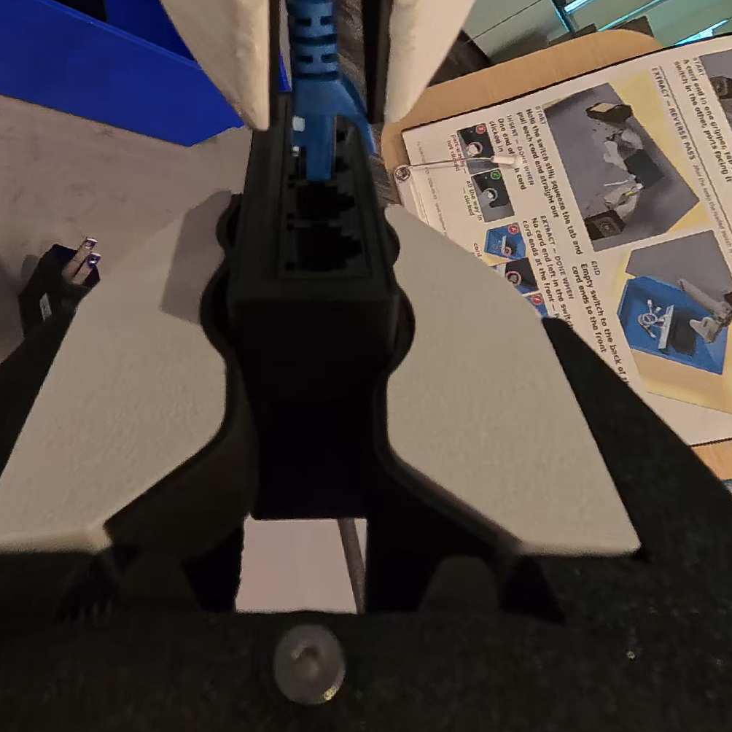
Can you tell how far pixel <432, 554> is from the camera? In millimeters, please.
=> ~77 millimeters
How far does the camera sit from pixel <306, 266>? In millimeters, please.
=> ~89 millimeters
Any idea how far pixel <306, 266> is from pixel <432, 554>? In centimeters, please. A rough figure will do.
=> ~4 centimeters
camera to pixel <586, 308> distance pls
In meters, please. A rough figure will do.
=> ~0.45 meters
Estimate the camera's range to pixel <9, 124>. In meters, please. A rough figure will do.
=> ~0.32 meters
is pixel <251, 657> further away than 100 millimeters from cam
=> no
